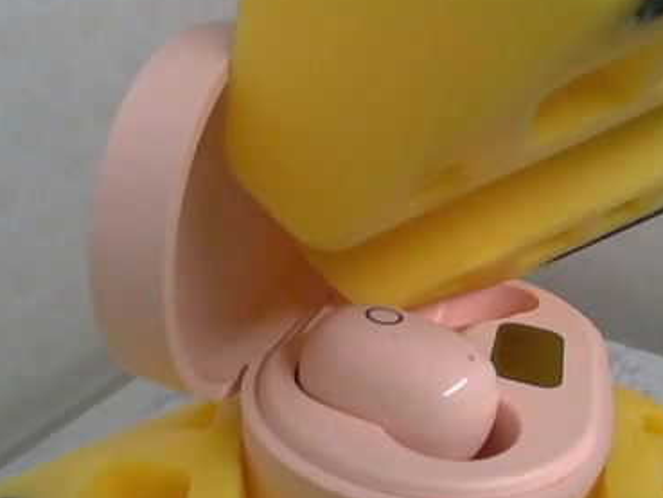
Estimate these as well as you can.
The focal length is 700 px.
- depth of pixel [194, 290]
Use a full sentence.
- From the viewpoint of this photo, pixel [194, 290] is 7.5 centimeters away.
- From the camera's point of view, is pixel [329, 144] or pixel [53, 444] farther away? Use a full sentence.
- Comparing pixel [53, 444] with pixel [329, 144], the object at greater depth is pixel [53, 444].
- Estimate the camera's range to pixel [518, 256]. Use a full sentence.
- In this image, the depth of pixel [518, 256] is roughly 7.8 centimeters.
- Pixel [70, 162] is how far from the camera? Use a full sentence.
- Looking through the camera, pixel [70, 162] is about 57.8 centimeters away.
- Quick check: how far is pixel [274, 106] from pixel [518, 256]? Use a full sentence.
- The vector from pixel [274, 106] to pixel [518, 256] has a length of 3.4 centimeters.
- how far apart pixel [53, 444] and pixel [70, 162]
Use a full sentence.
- The vector from pixel [53, 444] to pixel [70, 162] has a length of 22.2 centimeters.
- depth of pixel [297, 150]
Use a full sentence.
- Pixel [297, 150] is at a depth of 6.1 centimeters.
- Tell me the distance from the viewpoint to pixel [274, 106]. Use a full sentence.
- The camera is separated from pixel [274, 106] by 6.1 centimeters.
